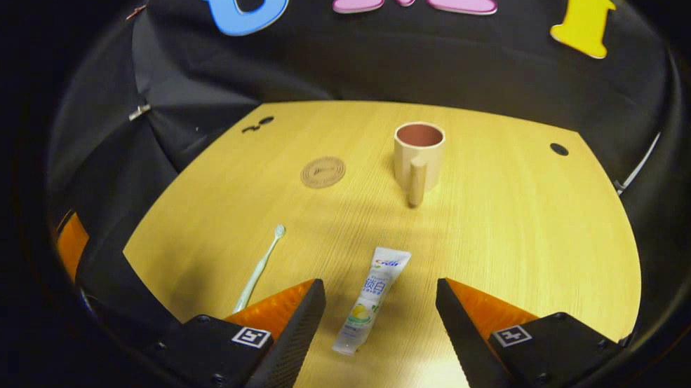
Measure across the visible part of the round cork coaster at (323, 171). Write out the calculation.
Physical size ≈ 9.3 cm
Edge pixels: (301, 181), (343, 163)
Size in pixels = sqrt((343 - 301)^2 + (181 - 163)^2) = 46 px
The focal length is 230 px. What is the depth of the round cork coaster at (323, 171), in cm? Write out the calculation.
Depth = focal length * physical size / size in pixels = 230 * 9.3 / 46 = 46.5 cm
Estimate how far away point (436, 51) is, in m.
0.45
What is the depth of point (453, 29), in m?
0.38
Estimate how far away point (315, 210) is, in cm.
36.1
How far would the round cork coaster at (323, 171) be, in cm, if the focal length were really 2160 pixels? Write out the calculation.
Depth = focal length * physical size / size in pixels = 2160 * 9.3 / 46 = 436.7 cm
